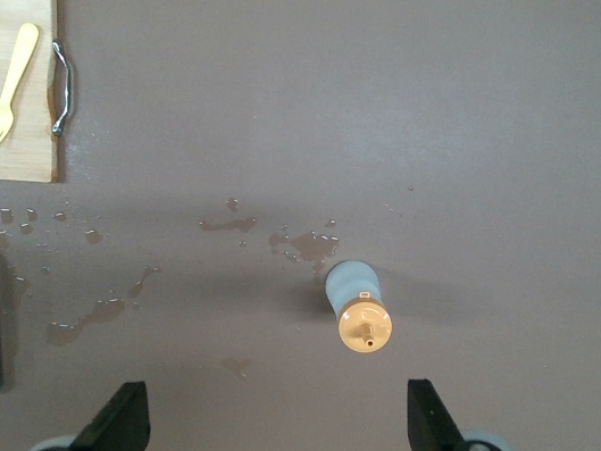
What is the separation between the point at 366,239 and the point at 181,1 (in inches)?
15.08

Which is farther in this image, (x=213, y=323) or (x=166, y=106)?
(x=213, y=323)

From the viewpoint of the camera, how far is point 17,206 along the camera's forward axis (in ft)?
1.94

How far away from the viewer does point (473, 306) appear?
59.2 centimetres

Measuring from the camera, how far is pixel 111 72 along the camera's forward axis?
22.20 inches

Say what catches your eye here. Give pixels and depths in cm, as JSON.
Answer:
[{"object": "sauce bottle", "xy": [357, 307], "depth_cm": 43.6}]

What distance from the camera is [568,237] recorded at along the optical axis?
57.5 centimetres

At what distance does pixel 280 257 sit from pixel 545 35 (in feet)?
1.45

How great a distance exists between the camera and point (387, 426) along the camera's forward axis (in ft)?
2.03

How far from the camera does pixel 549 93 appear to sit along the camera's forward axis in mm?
552

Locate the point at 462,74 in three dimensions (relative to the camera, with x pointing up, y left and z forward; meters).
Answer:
(0.192, -0.206, 0.552)

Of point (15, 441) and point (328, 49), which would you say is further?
point (15, 441)

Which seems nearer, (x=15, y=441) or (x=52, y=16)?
(x=52, y=16)

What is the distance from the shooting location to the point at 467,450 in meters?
0.10

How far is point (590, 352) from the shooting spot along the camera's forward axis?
1.954 ft

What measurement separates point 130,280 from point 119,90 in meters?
0.25

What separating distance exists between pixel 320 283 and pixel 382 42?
0.32m

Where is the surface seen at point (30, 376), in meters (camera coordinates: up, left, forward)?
(-0.214, 0.383, 0.623)
